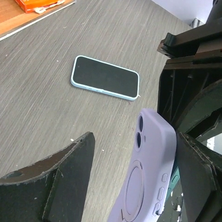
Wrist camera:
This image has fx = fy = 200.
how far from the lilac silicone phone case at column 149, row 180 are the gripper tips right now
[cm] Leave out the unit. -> 3.8
